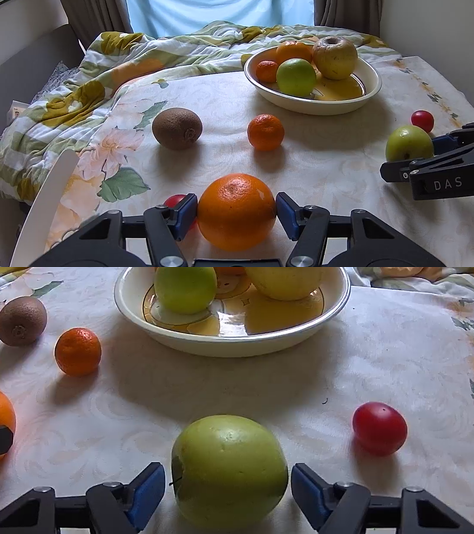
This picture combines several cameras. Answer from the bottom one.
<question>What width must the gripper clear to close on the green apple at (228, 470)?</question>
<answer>approximately 45mm</answer>
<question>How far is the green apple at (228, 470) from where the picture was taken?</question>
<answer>approximately 110mm</answer>
